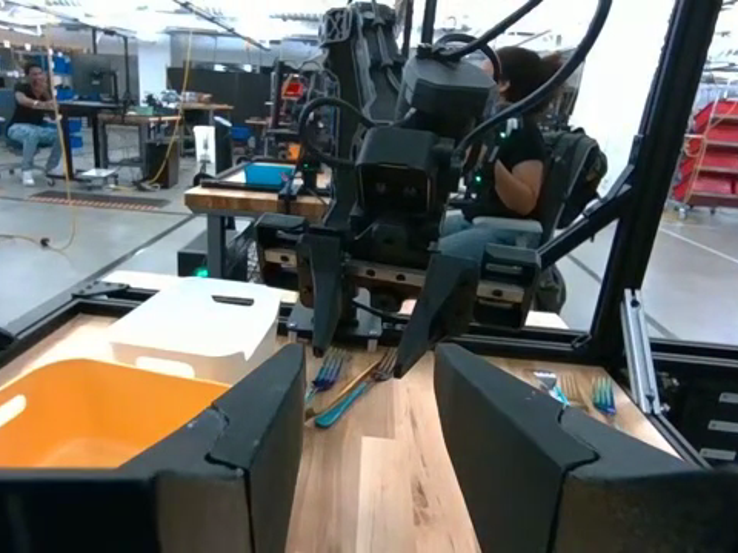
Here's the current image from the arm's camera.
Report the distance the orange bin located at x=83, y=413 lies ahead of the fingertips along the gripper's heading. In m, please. 0.28 m.
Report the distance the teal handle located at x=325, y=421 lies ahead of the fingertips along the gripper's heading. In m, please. 0.33 m.
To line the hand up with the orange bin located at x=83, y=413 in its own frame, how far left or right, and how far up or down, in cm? 23 cm left, 21 cm down.
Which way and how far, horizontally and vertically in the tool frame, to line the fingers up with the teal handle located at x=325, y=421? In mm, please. 17 mm left, 250 mm down.
